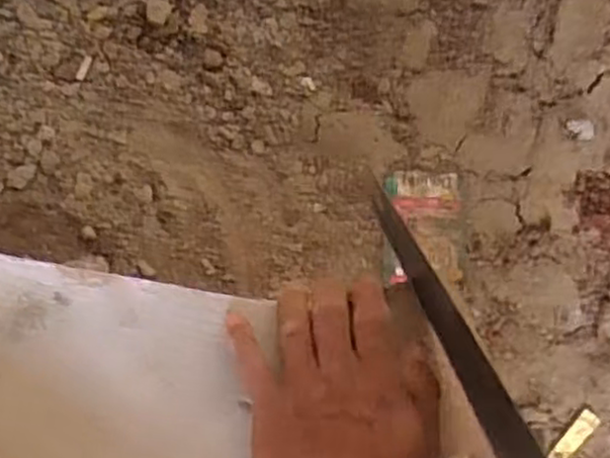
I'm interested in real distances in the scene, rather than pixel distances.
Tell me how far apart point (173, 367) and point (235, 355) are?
1.43 inches

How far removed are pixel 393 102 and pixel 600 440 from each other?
0.347 m

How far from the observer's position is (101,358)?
40.3cm

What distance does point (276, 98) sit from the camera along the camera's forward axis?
0.706 m

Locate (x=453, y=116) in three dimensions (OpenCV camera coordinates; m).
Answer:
(0.139, -0.106, 0.688)

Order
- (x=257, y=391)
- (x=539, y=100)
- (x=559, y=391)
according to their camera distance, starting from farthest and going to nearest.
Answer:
(x=539, y=100)
(x=559, y=391)
(x=257, y=391)

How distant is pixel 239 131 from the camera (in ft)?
2.281

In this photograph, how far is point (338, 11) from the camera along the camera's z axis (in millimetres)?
734

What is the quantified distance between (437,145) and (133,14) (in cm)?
32.8

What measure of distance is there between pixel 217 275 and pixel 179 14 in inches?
10.73

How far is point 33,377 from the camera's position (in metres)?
0.402

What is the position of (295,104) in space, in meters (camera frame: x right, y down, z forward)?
(-0.010, -0.120, 0.702)

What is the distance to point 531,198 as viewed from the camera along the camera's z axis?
0.651 metres

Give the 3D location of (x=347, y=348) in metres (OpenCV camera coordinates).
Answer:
(0.022, 0.062, 0.379)

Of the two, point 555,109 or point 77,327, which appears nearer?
point 77,327

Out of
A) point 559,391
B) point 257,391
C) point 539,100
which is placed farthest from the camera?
point 539,100

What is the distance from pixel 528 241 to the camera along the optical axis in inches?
25.39

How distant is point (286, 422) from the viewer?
366mm

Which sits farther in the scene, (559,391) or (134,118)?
(134,118)

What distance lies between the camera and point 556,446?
23.44 inches

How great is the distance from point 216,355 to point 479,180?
35.8 cm

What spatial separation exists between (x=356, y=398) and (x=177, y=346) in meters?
0.107

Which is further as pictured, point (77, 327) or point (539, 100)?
point (539, 100)
